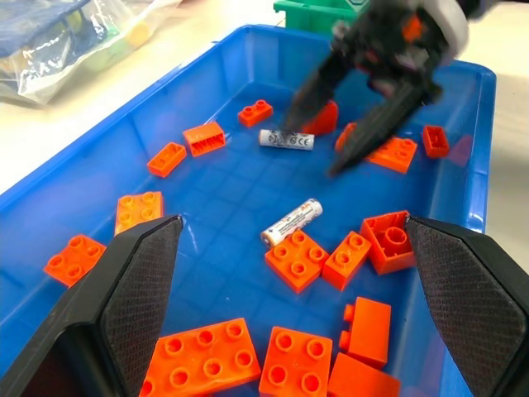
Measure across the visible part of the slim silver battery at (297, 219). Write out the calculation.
Physical size: about 4.7 cm
Endpoints: (264, 242), (320, 203)
Size in the image = sqrt((320 - 264)^2 + (242 - 203)^2) = 68 px
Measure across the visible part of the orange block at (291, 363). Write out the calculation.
Physical size: about 3.0 cm
Endpoints: (265, 360), (329, 368)
Size in the image = sqrt((329 - 265)^2 + (368 - 360)^2) = 64 px
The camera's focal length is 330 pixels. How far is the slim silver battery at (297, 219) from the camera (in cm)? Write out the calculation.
Distance = focal length * physical size / size in the image = 330 * 4.7 / 68 = 22.8 cm
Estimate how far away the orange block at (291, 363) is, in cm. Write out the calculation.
Distance = focal length * physical size / size in the image = 330 * 3.0 / 64 = 15.5 cm
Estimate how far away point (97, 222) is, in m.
0.22
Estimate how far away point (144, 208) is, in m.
0.23
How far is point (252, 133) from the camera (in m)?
0.29
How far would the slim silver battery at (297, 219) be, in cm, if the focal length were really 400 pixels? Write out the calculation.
Distance = focal length * physical size / size in the image = 400 * 4.7 / 68 = 27.6 cm
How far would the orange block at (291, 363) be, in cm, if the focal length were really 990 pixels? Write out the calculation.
Distance = focal length * physical size / size in the image = 990 * 3.0 / 64 = 46.4 cm
